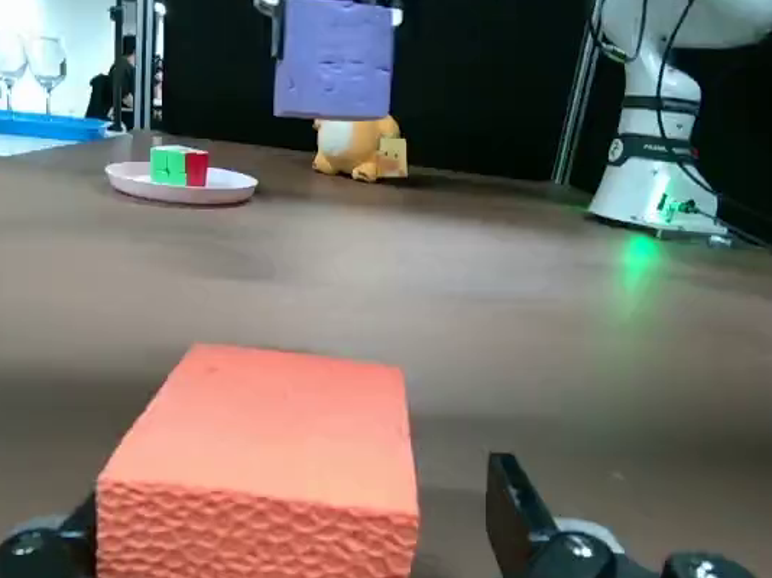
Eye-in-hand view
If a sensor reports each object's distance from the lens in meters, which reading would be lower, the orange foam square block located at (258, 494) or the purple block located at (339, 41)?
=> The orange foam square block
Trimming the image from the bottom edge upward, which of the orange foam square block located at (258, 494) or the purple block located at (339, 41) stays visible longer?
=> The purple block
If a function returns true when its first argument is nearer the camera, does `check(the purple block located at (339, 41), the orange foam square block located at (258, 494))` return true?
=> No
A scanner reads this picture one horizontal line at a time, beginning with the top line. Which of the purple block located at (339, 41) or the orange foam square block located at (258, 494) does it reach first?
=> The purple block
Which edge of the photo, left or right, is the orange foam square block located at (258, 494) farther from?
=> Right
